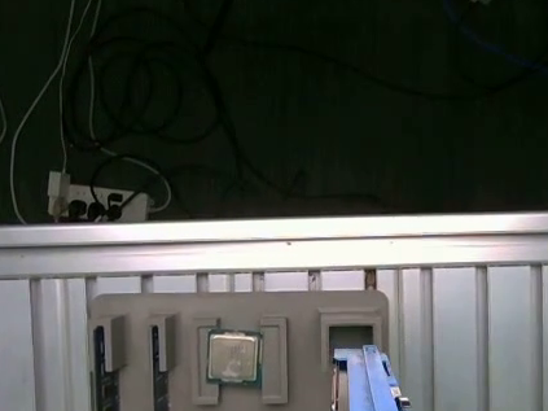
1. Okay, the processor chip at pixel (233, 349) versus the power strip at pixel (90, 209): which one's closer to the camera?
the processor chip
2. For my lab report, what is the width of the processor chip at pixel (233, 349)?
~1.3 in
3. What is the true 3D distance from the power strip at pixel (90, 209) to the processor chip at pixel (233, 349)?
~38.8 in
